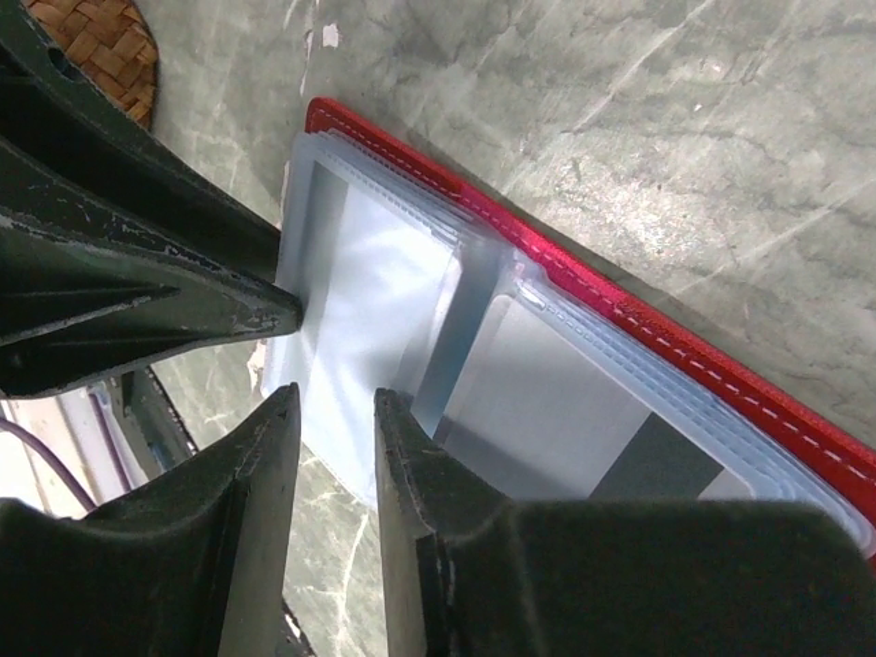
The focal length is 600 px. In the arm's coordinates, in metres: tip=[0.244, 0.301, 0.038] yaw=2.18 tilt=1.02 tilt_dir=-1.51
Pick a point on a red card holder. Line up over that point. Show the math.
Red card holder: at (873, 485)
Going straight down, the gripper lands at: (414, 371)
Gap right in the picture ≈ 0.096 m
Gap up in the picture ≈ 0.024 m (measured parallel to the ground, though from here the point appears below the landing spot)
Picture right, in the arm's axes = (cos(yaw), sin(yaw)) = (cos(2.18), sin(2.18)) = (-0.572, 0.820)
Picture up, in the arm's axes = (-sin(yaw), cos(yaw)) = (-0.820, -0.572)
Move = gap right · picture right + gap up · picture up = 0.096 · (-0.572, 0.820) + 0.024 · (-0.820, -0.572) = (-0.075, 0.065) m
Goal = tip + move = (0.244, 0.301) + (-0.075, 0.065) = (0.169, 0.366) m
Distance to move = √((-0.075)² + 0.065²) = 0.099 m
Already lined up (within 0.02 m)? 0.099 ≥ 0.02, so no
